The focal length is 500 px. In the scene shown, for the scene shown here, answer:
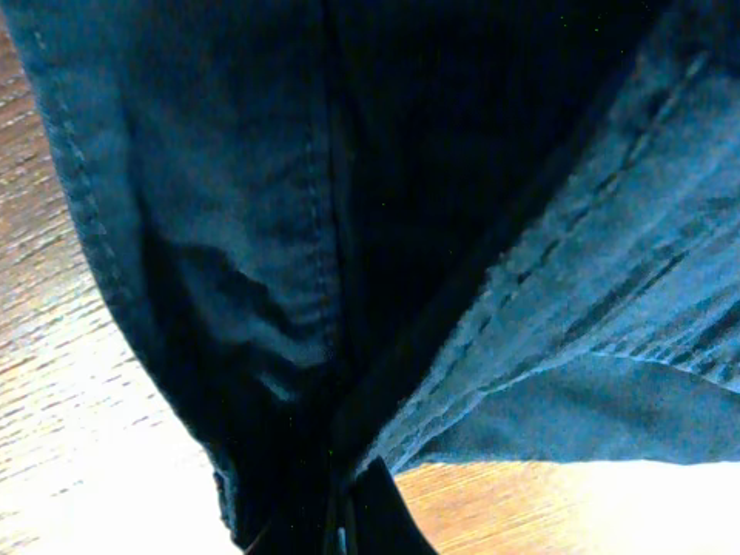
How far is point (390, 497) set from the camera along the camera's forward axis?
0.067m

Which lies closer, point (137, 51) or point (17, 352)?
point (137, 51)

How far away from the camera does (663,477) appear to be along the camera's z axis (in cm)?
15.9

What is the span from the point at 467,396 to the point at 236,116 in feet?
0.262

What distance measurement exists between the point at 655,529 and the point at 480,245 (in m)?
0.144

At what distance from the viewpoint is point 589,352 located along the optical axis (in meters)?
0.128

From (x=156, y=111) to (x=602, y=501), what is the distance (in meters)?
0.166

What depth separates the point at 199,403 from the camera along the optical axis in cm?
9.7

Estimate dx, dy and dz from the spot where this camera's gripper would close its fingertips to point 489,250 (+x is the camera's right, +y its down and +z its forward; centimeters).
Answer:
(2.9, -3.9, 0.3)

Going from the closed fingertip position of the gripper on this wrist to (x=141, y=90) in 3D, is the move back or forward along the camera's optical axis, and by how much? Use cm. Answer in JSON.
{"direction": "back", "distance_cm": 2.2}

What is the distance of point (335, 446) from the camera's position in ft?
0.275

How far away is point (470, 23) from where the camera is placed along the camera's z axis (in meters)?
0.082

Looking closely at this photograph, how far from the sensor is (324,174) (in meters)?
0.086

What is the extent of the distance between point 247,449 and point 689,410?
12.5cm

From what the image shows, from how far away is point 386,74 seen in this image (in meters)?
0.083

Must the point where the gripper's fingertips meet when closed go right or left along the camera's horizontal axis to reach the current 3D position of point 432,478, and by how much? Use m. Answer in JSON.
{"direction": "right", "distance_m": 0.022}

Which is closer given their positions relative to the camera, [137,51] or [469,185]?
[137,51]

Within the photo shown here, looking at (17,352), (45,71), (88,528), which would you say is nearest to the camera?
(45,71)

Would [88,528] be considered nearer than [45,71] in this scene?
No

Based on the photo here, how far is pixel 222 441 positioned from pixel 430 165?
0.220 ft

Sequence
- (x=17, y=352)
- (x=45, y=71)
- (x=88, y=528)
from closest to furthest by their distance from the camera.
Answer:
1. (x=45, y=71)
2. (x=17, y=352)
3. (x=88, y=528)

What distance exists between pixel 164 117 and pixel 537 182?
67mm

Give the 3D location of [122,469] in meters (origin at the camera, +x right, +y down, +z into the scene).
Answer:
(-0.058, 0.045, 0.113)

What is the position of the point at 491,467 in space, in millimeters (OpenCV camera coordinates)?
(33, 52, 138)

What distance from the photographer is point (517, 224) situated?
9.7 centimetres

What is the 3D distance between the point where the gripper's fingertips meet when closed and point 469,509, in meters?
0.072

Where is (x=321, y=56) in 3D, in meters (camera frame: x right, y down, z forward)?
(-0.008, -0.035, 0.078)
